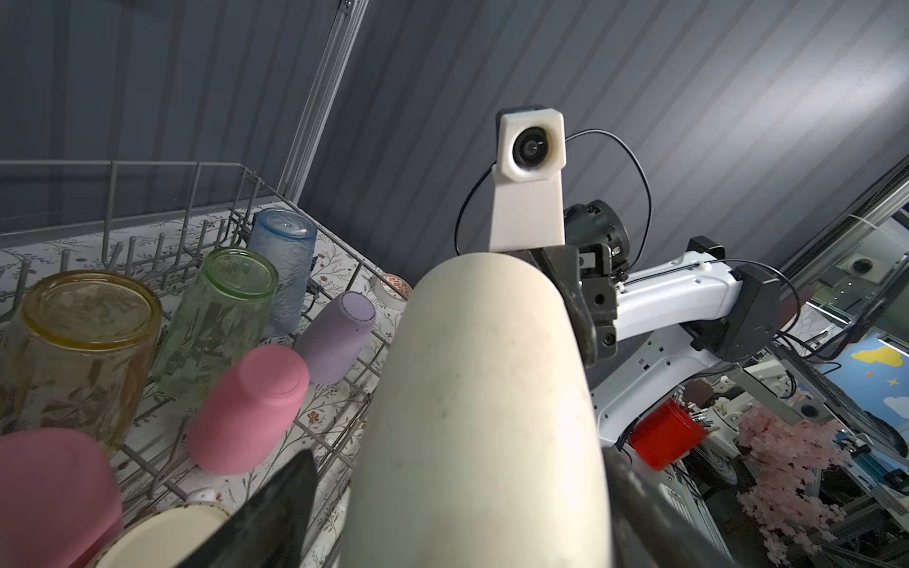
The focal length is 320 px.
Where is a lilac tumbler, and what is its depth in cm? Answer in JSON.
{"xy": [333, 340], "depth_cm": 38.5}
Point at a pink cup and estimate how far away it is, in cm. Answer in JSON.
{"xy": [241, 422], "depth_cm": 26.2}
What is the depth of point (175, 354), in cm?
29.2
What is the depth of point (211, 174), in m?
0.609
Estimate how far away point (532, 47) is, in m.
0.611
